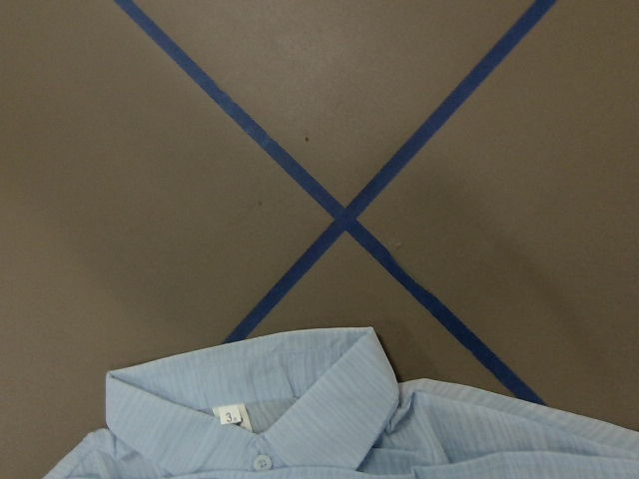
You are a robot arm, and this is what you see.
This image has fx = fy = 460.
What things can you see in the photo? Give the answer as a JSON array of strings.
["light blue collared shirt", "white tag", "button", "crossed blue tape", "brown surface"]
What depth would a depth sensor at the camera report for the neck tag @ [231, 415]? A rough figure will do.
0.30 metres
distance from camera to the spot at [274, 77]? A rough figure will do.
0.32 metres
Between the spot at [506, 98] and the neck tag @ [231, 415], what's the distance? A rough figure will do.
0.26 metres
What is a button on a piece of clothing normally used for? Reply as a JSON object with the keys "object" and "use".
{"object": "button", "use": "fastening clothing closed"}
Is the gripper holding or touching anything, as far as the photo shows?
No gripper in view, so can't tell
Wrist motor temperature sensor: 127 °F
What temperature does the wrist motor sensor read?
127 °F
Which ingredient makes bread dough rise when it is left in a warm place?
Yeast
